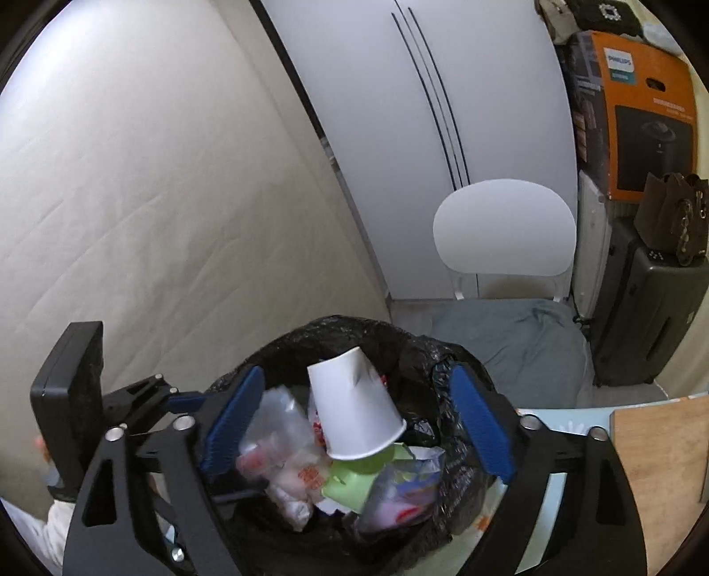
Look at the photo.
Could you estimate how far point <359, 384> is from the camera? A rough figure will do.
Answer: 23 cm.
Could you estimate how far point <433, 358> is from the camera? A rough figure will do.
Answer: 17 cm.
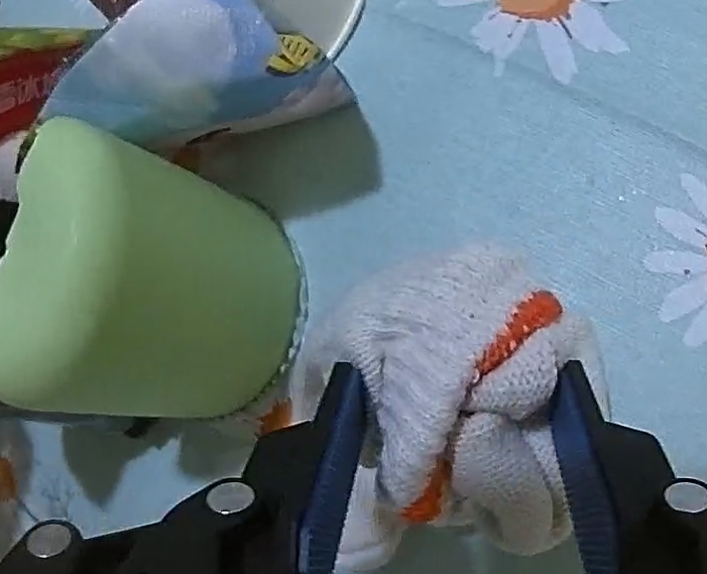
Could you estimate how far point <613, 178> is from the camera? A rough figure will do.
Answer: 15 cm.
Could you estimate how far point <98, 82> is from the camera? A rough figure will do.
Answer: 13 cm.
